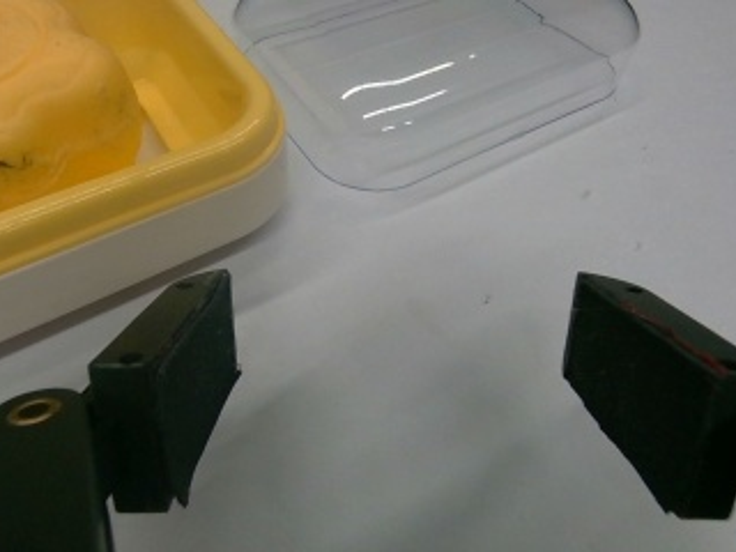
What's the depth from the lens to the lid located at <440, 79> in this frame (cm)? 19 cm.
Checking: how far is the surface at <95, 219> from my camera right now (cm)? 10 cm.
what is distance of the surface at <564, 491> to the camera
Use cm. It's 11 cm away.
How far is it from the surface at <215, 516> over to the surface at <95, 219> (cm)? Approximately 6 cm.
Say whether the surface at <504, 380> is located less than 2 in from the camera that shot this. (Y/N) N
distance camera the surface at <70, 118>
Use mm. Roughly 107 mm.
